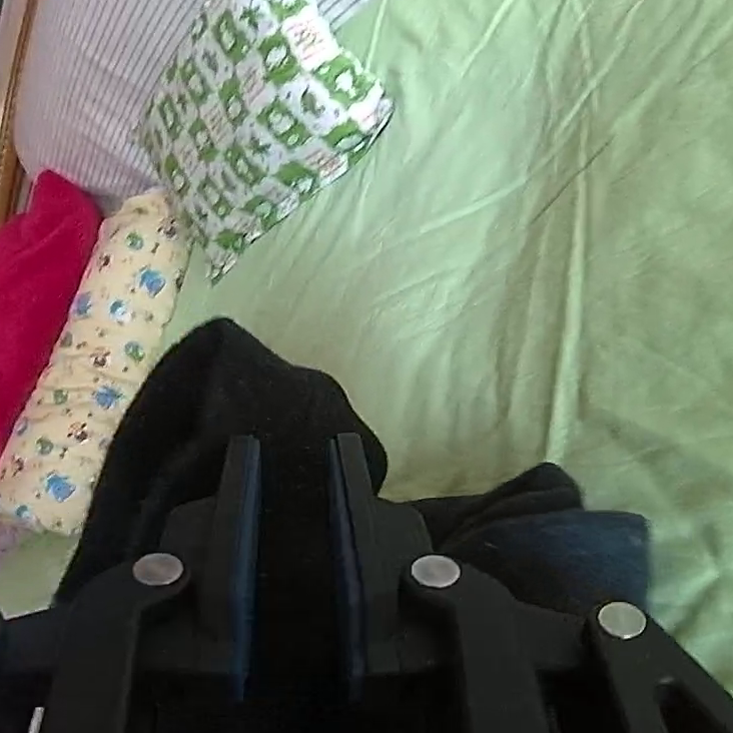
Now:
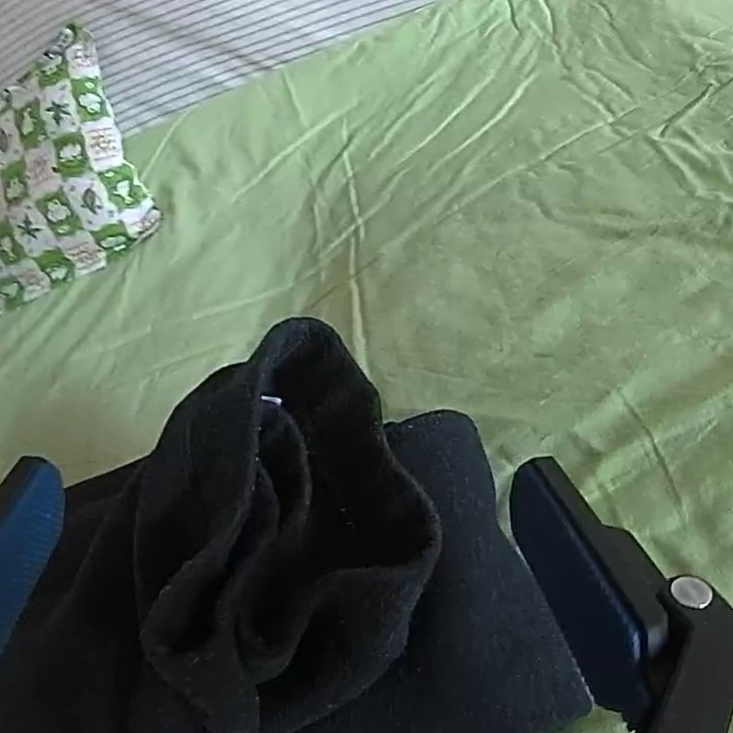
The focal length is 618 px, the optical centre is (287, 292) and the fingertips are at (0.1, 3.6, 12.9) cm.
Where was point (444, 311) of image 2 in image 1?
[682, 238]
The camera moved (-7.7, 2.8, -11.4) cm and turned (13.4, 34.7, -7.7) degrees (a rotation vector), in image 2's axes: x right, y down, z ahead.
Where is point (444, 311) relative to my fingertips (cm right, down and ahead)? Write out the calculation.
Same point in image 1: (682, 238)
Lens distortion: too large to triangulate
Estimated depth ≈ 32.5 cm
Right of the camera = (x − centre x) × depth / focal length = (444 − 287) × 32.5 / 618 = 8.3 cm
Down from the camera = (y − centre y) × depth / focal length = (311 − 292) × 32.5 / 618 = 1.0 cm
From the fingertips = (right, down, depth) − fingertips = (8.3, 1.0, 32.5) − (0.1, 3.6, 12.9) = (8.2, -2.6, 19.6) cm
Between the fingers? no
